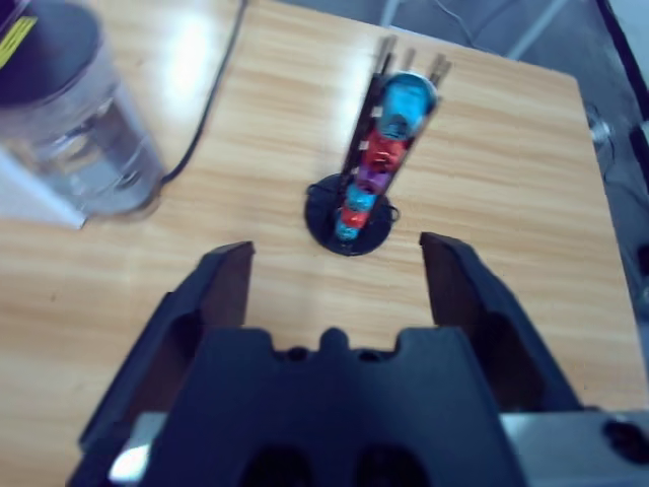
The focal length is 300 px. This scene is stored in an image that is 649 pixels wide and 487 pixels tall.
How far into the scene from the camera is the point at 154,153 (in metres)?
0.32

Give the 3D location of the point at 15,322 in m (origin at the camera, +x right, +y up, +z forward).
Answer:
(-0.303, -0.061, 0.278)

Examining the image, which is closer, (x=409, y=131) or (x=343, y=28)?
(x=409, y=131)

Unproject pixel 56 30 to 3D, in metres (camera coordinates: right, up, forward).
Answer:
(-0.188, 0.154, 0.193)

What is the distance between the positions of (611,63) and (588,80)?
38.4 cm

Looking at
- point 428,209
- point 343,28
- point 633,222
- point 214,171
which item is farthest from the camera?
point 633,222

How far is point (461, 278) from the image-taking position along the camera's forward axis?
9.2 centimetres

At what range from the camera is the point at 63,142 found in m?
0.21

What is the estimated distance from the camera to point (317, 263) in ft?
1.14

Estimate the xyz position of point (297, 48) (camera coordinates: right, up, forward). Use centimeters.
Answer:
(-5.3, 31.6, 45.2)

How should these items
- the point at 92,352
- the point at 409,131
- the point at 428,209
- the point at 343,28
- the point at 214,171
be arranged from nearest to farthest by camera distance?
the point at 409,131 → the point at 92,352 → the point at 214,171 → the point at 428,209 → the point at 343,28

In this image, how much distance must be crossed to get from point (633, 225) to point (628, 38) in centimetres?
144.4

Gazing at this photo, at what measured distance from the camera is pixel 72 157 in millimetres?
229

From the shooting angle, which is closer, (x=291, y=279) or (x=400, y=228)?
(x=291, y=279)

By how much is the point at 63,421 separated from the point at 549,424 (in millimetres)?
366

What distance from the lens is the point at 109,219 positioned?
31.5 cm

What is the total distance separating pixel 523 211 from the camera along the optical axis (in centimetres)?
41.9

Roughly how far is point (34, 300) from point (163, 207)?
0.15 meters

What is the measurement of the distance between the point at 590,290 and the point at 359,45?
1.612 feet

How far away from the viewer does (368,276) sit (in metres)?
0.35

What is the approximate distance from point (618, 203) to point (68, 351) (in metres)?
2.14

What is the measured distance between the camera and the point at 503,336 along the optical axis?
0.07m

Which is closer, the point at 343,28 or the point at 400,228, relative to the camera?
the point at 400,228
